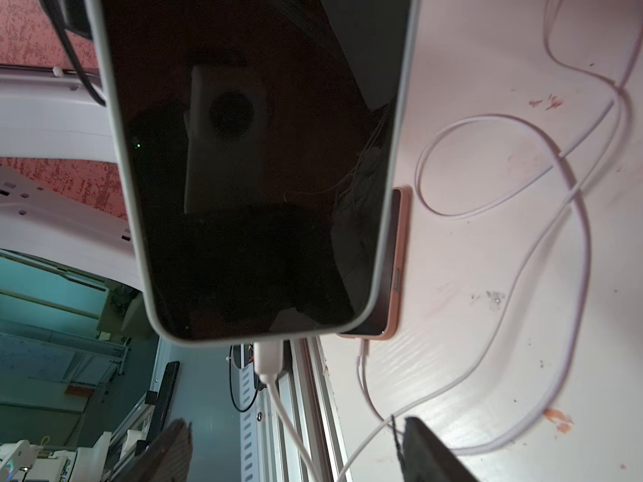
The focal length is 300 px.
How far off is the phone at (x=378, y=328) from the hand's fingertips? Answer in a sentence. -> The separation between the fingertips and the phone at (x=378, y=328) measures 0.194 metres.
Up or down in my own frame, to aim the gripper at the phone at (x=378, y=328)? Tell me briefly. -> Shift down.
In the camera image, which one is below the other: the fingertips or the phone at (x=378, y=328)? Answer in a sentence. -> The fingertips appear below the phone at (x=378, y=328) in the camera image.
